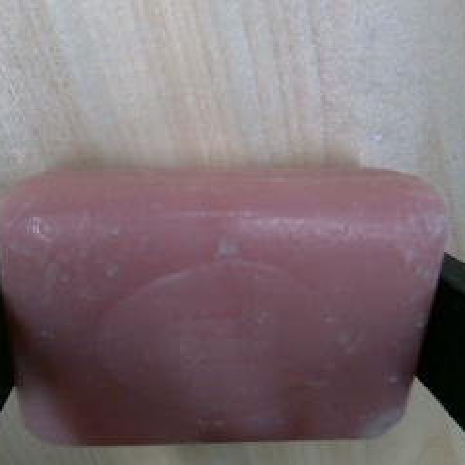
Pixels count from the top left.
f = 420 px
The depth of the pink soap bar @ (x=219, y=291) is 68 millimetres.
